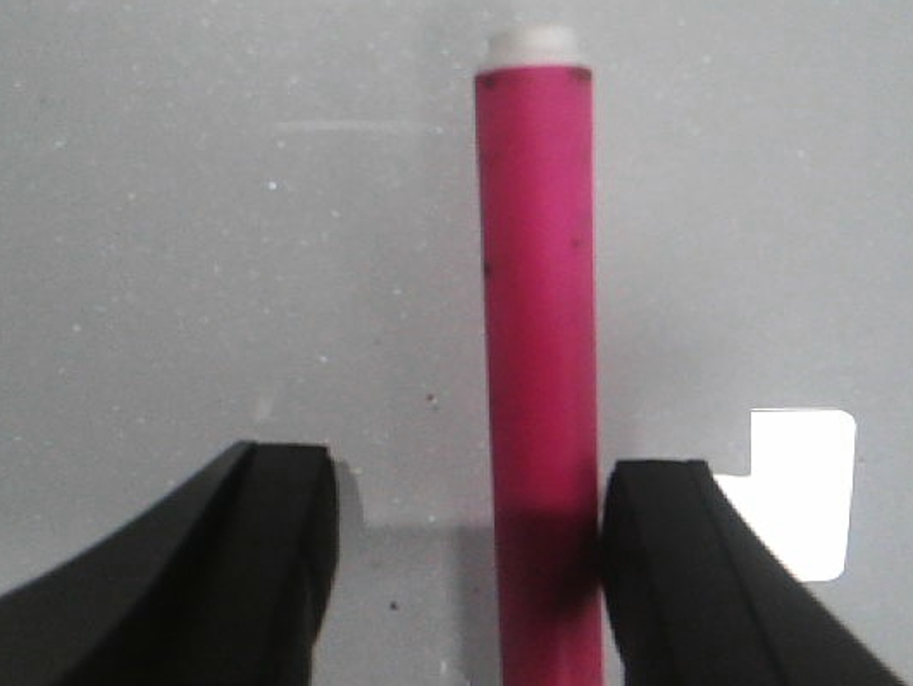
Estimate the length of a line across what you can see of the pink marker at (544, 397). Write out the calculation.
Real span ≈ 1.5 cm
Opposite edges: (490, 399), (595, 397)
Span in the image = √((595 − 490)² + (399 − 397)²) = 105 px
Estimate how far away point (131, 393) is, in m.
0.125
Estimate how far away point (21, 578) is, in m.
0.128
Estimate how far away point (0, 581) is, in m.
0.128
